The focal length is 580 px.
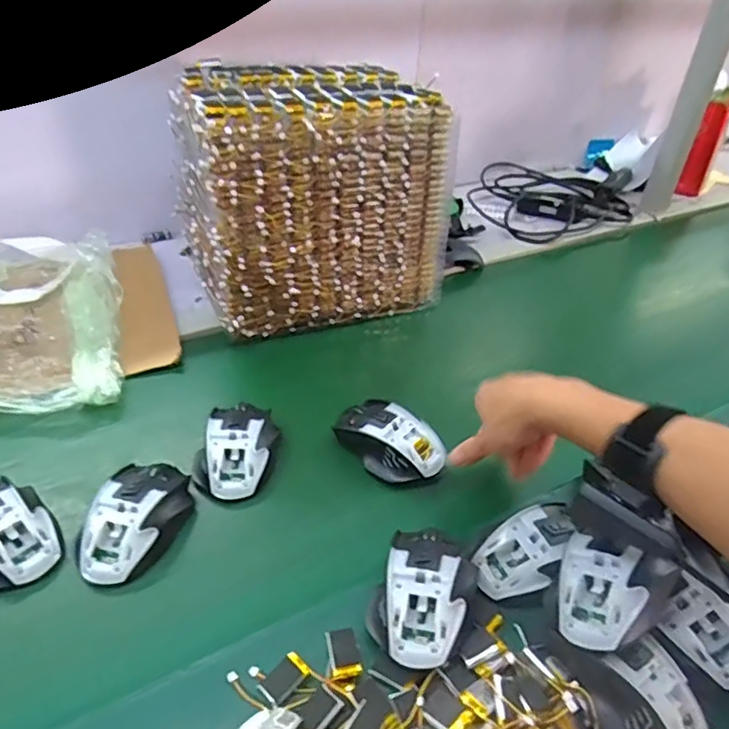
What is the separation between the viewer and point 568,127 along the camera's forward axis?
1.338m

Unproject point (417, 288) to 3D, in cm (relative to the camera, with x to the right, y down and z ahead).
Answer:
(7.4, -10.6, 81.7)

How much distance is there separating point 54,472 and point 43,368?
0.148 meters

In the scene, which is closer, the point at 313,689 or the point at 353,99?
the point at 313,689

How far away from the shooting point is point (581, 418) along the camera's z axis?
405 millimetres

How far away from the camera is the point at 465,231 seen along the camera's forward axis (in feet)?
3.408

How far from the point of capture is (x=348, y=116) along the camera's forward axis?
64.6 centimetres

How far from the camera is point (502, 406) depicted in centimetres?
46.6

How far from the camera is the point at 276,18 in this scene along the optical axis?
1.168m

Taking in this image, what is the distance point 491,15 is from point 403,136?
573mm

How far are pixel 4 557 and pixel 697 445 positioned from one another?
50.0 centimetres

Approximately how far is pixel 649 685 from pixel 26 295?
2.617 ft

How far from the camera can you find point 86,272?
0.787 metres

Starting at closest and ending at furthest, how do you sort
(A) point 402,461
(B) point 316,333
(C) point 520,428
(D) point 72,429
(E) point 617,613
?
1. (E) point 617,613
2. (C) point 520,428
3. (A) point 402,461
4. (D) point 72,429
5. (B) point 316,333

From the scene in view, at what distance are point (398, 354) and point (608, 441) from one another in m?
0.420

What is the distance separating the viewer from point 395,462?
1.804 feet

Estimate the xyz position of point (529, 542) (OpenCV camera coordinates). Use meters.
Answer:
(0.132, 0.143, 0.463)

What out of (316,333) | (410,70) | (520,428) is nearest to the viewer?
(520,428)

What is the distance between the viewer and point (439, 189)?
74.3 centimetres

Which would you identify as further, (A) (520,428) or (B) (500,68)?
(B) (500,68)

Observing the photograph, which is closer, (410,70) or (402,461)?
(402,461)

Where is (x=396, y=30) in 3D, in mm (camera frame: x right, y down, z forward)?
(57, -593, 1049)

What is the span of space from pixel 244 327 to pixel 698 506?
53.0 centimetres
